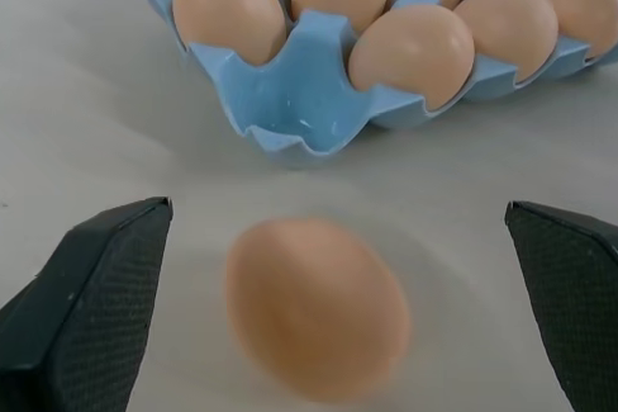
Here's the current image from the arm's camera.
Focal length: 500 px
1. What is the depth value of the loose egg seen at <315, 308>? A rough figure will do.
Depth: 11 centimetres.
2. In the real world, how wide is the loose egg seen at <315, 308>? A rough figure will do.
Close to 5 centimetres.
